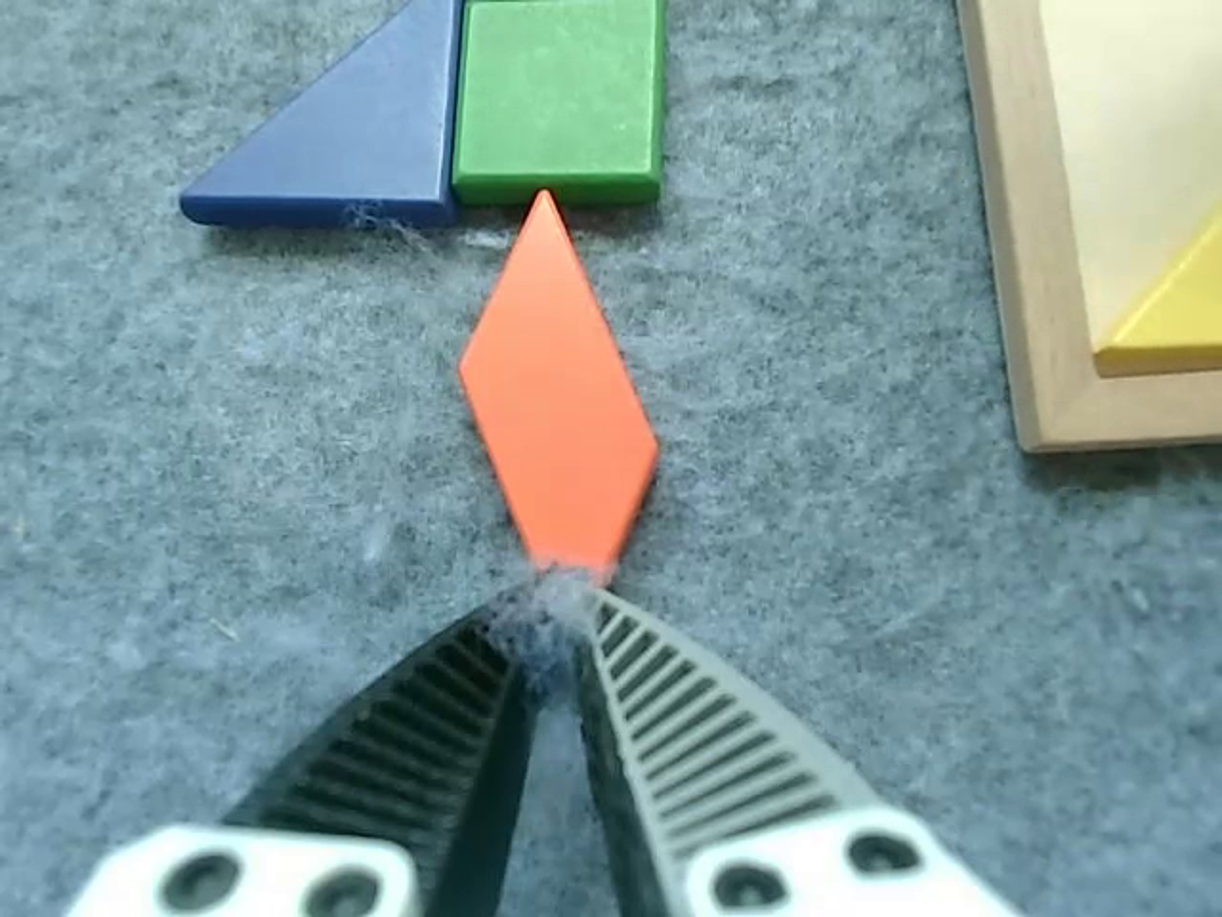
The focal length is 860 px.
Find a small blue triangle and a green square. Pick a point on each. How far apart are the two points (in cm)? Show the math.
Small blue triangle: at (354, 151), depth ≈ 14.4 cm
Green square: at (562, 75), depth ≈ 14.3 cm
Offset in the image plane ≈ 3.7 cm
Depth offset = 14.4 − 14.3 = 0.1 cm
Straight-line distance = √(offset in the image plane² + depth offset²) = √(3.7² + 0.1²) = 3.7 cm
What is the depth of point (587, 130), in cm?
14.1
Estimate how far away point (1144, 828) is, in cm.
12.7
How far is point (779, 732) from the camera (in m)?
0.092
